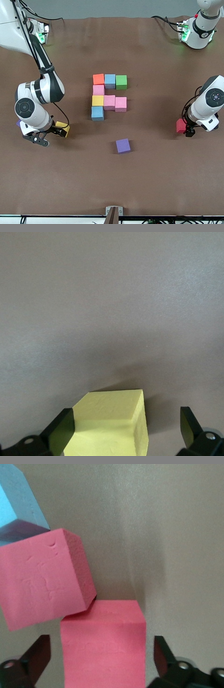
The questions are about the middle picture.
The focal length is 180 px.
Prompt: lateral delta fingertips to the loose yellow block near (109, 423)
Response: To line the gripper up with the loose yellow block near (109, 423), it needs to move 0.012 m to the left.

